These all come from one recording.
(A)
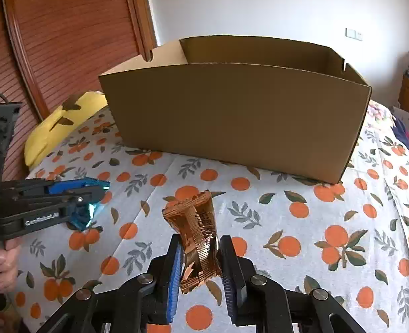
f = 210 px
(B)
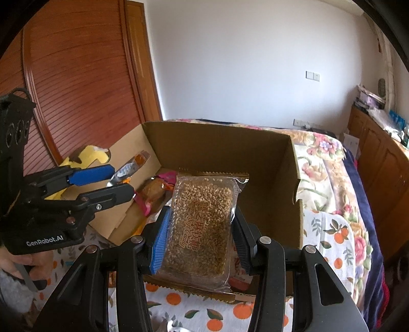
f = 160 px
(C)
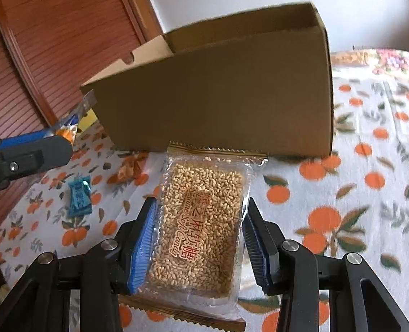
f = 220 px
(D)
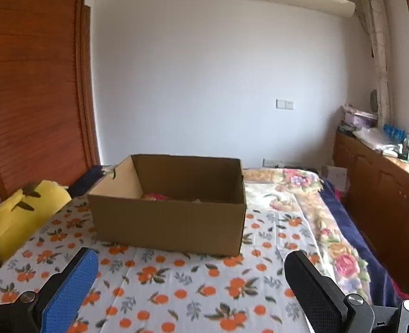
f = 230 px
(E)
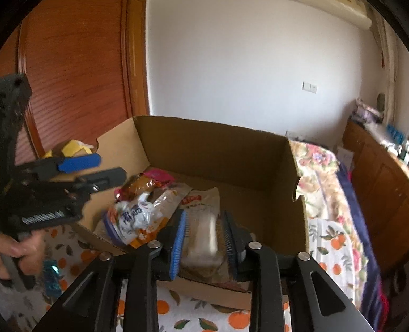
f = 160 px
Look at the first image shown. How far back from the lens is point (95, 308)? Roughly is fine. 5 centimetres
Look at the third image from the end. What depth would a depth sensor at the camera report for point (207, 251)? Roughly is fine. 10 centimetres
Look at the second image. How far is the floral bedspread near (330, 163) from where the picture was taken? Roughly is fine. 69 centimetres
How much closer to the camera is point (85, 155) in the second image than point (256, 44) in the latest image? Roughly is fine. 76 centimetres
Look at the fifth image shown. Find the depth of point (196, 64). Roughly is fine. 160 centimetres
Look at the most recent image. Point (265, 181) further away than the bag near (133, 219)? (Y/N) Y
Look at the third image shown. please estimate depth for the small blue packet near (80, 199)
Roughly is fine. 26 centimetres
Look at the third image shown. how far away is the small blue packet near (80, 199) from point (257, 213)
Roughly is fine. 25 centimetres
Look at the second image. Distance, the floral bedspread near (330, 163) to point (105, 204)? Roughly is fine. 102 centimetres
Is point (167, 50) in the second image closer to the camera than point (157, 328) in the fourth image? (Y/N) N
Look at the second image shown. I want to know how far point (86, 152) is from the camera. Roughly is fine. 53 centimetres
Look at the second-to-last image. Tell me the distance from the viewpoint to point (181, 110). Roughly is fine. 213 centimetres
